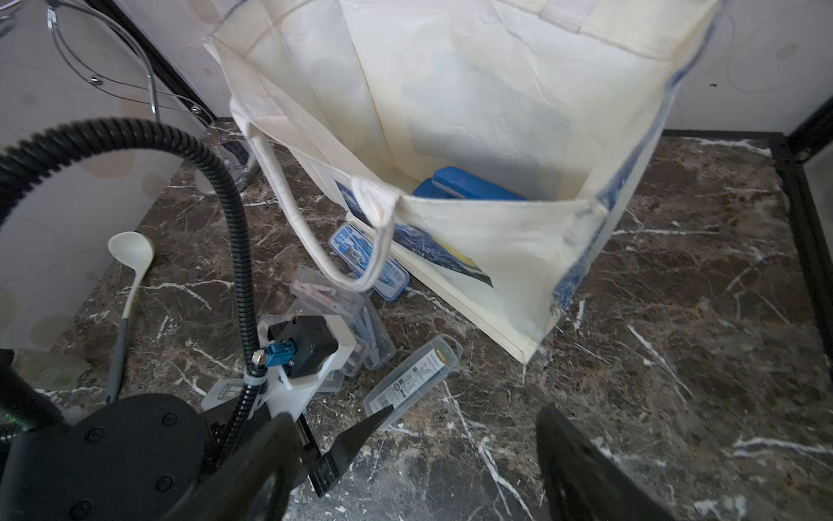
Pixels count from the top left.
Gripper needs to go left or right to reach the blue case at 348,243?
Left.
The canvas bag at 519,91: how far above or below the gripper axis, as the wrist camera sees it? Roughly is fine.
Up by 0.10 meters.
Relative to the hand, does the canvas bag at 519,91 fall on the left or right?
Right.
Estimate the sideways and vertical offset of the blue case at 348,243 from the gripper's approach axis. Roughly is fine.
Left by 0.11 meters and down by 0.10 meters.
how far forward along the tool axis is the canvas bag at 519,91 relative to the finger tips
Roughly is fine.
0.25 meters.
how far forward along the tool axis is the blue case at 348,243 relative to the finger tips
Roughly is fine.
0.37 meters.
